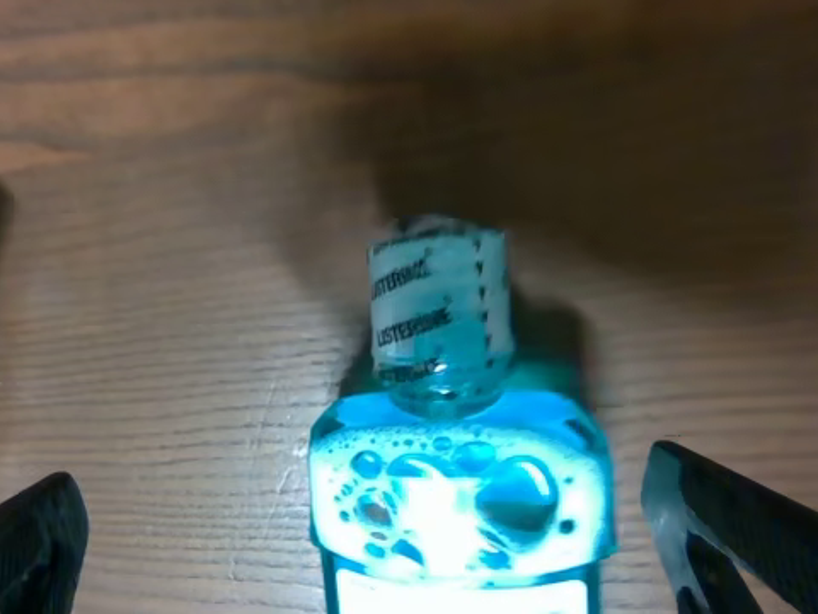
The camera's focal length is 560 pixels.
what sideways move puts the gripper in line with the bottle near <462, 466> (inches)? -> 1.0 inches to the right
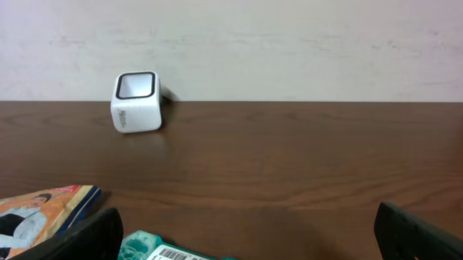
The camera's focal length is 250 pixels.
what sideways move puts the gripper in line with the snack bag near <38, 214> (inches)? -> 8.0 inches to the left
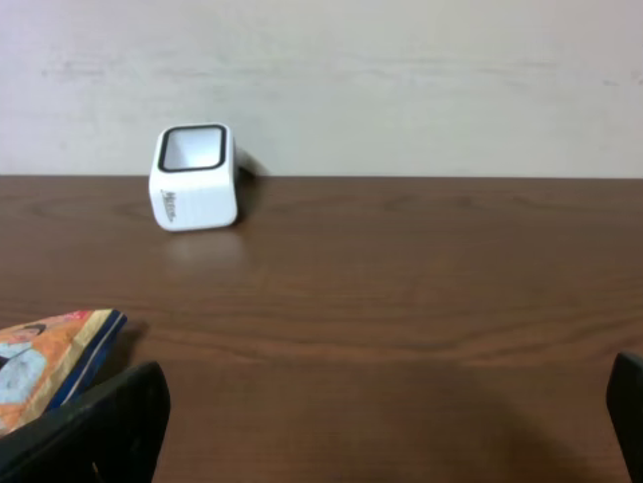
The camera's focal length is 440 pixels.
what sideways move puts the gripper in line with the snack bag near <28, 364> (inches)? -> 8.0 inches to the left
